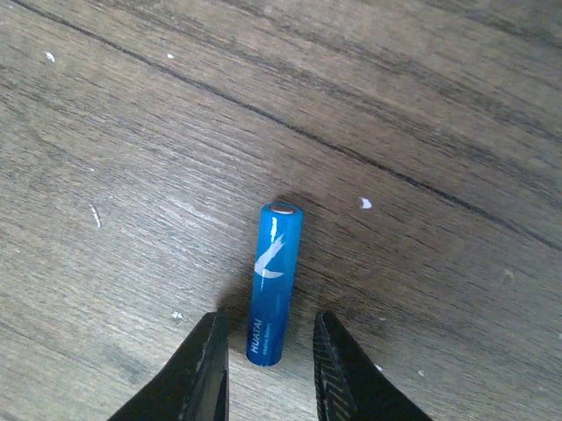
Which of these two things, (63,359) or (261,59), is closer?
(261,59)

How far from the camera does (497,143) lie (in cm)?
7.7

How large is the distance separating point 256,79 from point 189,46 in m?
0.018

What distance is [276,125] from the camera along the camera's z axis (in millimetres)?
83

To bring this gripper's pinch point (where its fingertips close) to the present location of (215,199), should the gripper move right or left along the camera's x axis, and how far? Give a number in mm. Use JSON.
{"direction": "left", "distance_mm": 18}

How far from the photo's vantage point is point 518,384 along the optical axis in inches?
3.62

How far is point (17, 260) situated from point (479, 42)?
13.8cm

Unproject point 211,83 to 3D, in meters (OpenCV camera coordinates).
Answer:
(-0.016, -0.031, 0.082)

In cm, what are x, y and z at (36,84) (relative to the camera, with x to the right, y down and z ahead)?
(-6.3, -3.3, 8.9)

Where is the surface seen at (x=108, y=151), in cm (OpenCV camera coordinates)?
(-4.5, -1.6, 9.1)

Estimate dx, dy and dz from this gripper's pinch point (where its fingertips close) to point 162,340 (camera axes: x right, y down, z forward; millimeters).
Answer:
(-37, 6, 10)

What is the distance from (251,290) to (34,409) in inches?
3.78

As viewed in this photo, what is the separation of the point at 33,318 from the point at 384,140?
4.72 inches

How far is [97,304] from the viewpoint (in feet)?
0.344

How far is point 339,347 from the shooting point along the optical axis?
70 millimetres

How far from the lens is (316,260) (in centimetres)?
9.1

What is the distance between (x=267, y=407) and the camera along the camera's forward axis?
106mm

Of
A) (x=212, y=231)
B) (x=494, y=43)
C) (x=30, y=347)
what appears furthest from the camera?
(x=30, y=347)

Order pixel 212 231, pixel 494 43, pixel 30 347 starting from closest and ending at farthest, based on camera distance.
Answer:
1. pixel 494 43
2. pixel 212 231
3. pixel 30 347

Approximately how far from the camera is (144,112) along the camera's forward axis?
0.284ft

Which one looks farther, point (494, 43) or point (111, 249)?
point (111, 249)

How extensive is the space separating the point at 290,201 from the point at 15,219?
82 mm

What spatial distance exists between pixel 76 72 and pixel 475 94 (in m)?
0.096

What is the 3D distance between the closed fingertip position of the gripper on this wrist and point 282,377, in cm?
1.7

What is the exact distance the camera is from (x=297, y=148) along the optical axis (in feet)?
0.274

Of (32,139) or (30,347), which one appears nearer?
(32,139)

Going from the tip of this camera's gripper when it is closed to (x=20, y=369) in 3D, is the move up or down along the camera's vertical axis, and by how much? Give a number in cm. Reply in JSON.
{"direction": "down", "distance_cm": 2.0}
